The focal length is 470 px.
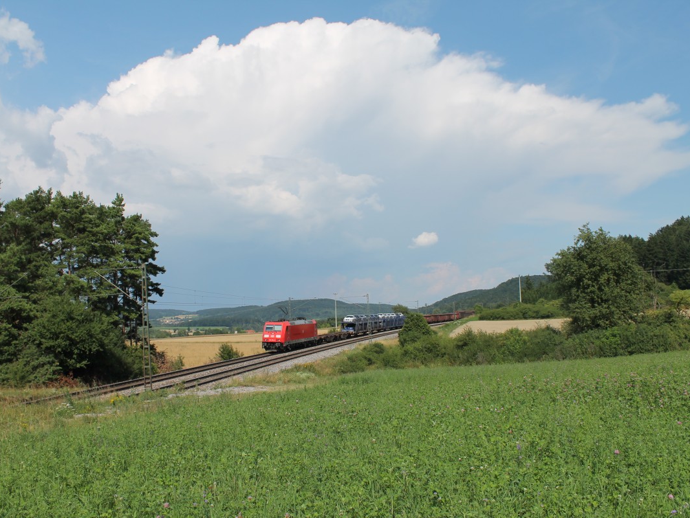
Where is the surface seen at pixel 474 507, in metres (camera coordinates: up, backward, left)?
(-2.58, -4.98, -1.34)

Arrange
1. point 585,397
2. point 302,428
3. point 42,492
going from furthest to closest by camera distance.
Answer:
1. point 585,397
2. point 302,428
3. point 42,492

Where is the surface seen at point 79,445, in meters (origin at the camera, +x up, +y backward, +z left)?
(-3.74, -9.40, 5.33)

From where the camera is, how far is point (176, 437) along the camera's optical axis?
9.33 metres

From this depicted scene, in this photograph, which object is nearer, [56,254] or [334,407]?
[334,407]

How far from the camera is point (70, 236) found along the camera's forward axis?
136 feet

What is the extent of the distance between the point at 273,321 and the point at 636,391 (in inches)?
1651

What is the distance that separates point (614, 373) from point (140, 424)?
1390 cm

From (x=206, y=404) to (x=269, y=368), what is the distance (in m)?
18.1

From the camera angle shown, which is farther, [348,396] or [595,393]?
[348,396]

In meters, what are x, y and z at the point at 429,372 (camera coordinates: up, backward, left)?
(-5.51, -23.13, -4.09)

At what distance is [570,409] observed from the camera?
943 centimetres

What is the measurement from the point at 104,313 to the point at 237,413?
106ft

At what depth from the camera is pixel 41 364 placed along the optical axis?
1202 inches

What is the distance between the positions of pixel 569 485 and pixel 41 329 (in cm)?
3377

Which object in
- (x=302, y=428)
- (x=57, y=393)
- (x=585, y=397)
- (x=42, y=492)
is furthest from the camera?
(x=57, y=393)

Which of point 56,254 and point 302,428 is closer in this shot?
point 302,428

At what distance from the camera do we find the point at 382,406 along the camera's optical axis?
1182cm

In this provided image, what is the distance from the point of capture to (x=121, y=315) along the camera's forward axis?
4117 centimetres

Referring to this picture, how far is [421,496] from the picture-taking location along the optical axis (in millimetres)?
5553

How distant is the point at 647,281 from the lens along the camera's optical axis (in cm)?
4665

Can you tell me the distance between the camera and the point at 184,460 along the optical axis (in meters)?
7.40

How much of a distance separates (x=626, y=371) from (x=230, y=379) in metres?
20.1
